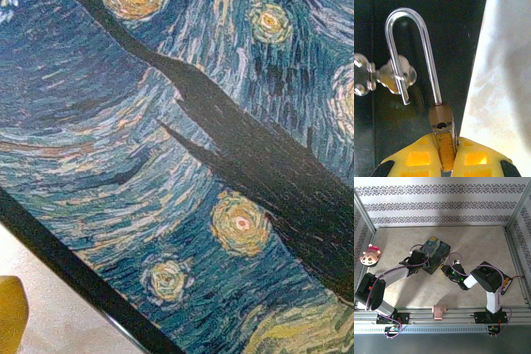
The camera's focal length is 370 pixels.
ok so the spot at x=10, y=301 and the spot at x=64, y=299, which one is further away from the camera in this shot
spot at x=64, y=299
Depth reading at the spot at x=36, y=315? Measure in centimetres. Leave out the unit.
15.2
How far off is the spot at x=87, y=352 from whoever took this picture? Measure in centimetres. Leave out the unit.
15.3
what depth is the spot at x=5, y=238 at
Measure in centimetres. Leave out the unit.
15.5
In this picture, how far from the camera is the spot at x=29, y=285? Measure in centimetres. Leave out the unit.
15.3
